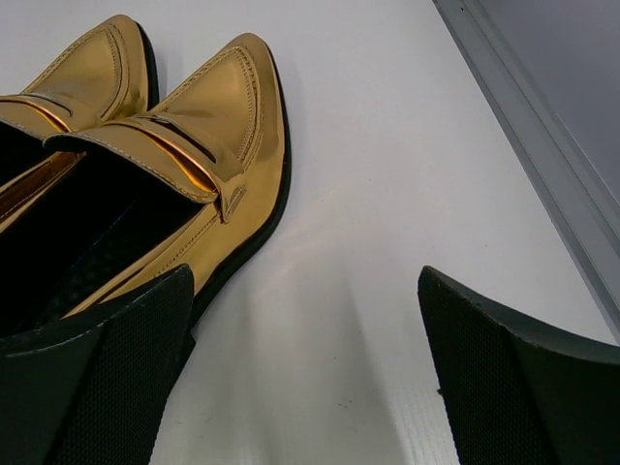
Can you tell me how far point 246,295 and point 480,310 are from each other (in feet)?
0.52

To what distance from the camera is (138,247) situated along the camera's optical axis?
20.1 centimetres

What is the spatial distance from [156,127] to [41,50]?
0.887 feet

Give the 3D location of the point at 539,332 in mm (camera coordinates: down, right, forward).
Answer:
(22, 50, 82)

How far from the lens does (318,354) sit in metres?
0.21

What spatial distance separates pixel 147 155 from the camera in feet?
0.53

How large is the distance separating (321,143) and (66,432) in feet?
0.81

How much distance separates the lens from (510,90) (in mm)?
342

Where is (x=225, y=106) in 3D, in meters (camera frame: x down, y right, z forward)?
(-0.077, -0.053, 0.233)

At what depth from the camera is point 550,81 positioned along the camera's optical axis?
351mm

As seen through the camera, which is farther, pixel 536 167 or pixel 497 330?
pixel 536 167

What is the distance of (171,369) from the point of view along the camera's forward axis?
13.1 centimetres

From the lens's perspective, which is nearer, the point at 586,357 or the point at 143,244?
the point at 586,357

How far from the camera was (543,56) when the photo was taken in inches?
14.17

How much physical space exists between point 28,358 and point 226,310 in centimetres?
15.8

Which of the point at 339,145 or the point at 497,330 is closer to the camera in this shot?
the point at 497,330

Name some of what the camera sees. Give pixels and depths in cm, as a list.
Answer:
- gold shoes (208, 127): 21.1 cm

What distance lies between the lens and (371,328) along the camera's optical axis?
219mm
